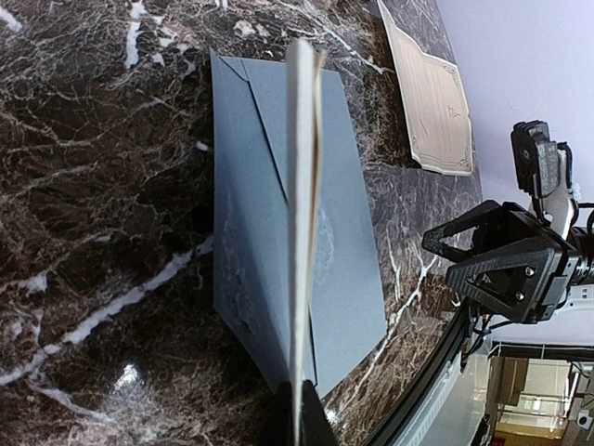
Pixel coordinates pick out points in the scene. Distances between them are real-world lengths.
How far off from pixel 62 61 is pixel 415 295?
337 mm

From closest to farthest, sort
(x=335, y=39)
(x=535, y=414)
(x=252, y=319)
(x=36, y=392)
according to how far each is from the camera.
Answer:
1. (x=36, y=392)
2. (x=252, y=319)
3. (x=335, y=39)
4. (x=535, y=414)

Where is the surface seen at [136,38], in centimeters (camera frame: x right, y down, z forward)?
(-7.0, -8.5, 11.8)

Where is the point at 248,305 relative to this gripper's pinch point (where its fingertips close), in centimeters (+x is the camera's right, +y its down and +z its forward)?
(-2.3, -1.3, 6.4)

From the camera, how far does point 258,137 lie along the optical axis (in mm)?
167

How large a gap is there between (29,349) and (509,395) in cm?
650.5

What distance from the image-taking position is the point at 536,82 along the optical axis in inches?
20.15

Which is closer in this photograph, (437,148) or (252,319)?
(252,319)

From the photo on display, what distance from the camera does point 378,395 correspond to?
0.825 ft

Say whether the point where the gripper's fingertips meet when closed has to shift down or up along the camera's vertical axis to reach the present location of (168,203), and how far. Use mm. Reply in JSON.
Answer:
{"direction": "up", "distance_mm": 63}

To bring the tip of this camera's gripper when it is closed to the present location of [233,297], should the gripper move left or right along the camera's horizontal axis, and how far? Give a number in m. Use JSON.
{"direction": "left", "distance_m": 0.030}

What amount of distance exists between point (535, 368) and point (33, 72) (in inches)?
255.07

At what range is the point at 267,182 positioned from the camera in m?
0.17

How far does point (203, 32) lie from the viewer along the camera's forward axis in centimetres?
14.4

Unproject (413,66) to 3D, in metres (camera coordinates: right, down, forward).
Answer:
(0.157, -0.199, 0.348)

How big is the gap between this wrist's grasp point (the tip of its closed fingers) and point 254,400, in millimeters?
80

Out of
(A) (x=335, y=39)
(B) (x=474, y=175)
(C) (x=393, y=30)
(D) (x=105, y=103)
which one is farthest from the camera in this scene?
(B) (x=474, y=175)

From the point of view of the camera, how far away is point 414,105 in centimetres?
33.4

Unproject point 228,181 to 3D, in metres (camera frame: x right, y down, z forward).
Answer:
(-0.029, -0.021, 0.152)

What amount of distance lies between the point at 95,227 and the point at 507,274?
0.26 m

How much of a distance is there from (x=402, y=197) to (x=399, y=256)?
0.187ft

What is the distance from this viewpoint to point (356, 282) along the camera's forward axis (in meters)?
0.23

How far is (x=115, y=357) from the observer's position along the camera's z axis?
0.11m

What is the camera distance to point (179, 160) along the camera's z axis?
0.442ft

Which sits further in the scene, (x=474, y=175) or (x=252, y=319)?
(x=474, y=175)

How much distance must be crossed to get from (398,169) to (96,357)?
0.919 ft
